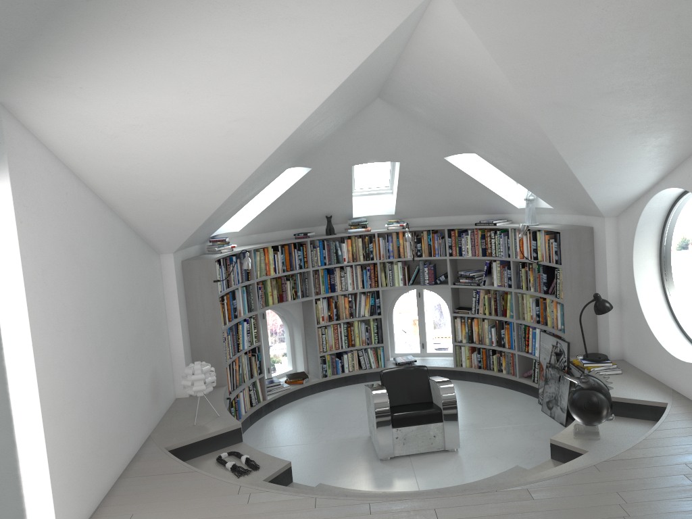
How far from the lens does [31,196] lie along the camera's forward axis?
3.49 meters

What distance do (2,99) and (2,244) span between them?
30.9 inches

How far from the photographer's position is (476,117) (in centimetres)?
475

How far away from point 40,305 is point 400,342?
97.3 ft

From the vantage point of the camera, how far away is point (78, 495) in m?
3.76

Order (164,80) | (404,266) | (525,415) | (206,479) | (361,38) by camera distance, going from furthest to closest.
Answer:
(404,266) → (525,415) → (206,479) → (164,80) → (361,38)

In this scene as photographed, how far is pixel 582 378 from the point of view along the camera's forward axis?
481 cm

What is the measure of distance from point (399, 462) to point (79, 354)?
324 cm

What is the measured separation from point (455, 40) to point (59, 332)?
9.57 feet

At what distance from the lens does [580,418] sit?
477cm

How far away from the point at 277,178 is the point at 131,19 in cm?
425

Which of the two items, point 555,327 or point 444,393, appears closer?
point 444,393

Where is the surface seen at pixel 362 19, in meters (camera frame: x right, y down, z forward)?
(0.08, -1.06, 2.85)

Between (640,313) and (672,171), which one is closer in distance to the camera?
(672,171)

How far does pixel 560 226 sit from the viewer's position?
263 inches

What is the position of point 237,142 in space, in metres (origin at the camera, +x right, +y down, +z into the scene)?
(-0.71, -0.64, 3.90)

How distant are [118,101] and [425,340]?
6140 mm

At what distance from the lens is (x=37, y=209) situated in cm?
355

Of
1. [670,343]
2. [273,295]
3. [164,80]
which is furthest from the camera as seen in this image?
[273,295]

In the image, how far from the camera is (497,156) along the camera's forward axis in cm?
585

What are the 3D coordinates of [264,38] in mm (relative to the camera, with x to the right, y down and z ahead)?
(-397, -989, 2923)

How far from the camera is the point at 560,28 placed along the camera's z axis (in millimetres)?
3038

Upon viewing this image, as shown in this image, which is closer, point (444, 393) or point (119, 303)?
point (119, 303)
